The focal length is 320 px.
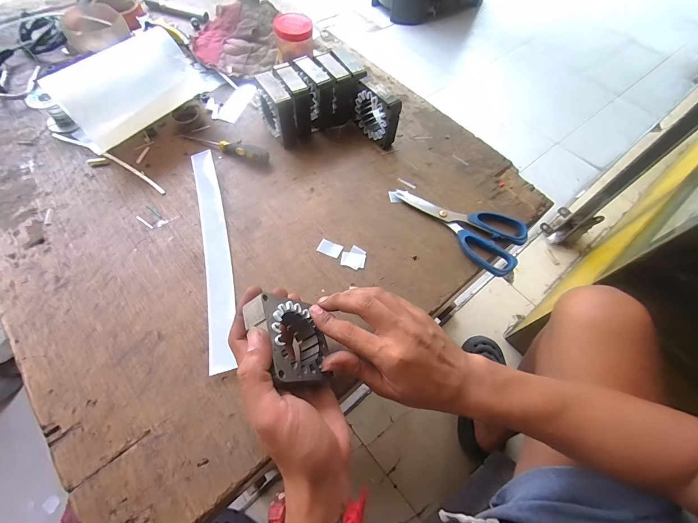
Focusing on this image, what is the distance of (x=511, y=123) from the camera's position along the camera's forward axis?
147.4cm

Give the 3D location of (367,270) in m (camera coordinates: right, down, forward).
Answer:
(0.023, 0.011, 0.386)

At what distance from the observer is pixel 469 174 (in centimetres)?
47.0

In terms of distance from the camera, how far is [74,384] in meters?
0.311

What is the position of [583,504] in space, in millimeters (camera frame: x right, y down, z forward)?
(260, 269, 348)

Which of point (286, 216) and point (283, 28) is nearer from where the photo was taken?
point (286, 216)

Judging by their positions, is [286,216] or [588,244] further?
[588,244]

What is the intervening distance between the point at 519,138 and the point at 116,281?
5.450 feet

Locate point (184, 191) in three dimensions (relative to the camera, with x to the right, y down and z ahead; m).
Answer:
(-0.224, -0.096, 0.428)

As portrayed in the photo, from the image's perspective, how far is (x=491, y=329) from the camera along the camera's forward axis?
2.835 feet

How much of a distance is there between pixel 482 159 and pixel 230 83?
16.78 inches

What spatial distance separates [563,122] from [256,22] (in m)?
1.534

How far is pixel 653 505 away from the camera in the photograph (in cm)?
32.5

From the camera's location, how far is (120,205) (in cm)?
41.1

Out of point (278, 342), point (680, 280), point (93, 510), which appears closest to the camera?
point (278, 342)

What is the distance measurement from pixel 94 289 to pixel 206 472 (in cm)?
23.7

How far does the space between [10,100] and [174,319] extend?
478mm

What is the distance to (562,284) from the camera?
0.914 meters

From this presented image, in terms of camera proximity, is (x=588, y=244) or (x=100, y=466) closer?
(x=100, y=466)

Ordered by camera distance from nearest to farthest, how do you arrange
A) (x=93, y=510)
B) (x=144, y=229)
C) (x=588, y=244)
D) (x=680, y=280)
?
(x=93, y=510), (x=144, y=229), (x=680, y=280), (x=588, y=244)

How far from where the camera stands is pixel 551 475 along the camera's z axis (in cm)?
38.4

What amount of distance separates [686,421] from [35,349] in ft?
2.064

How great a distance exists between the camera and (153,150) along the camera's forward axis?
0.458 meters
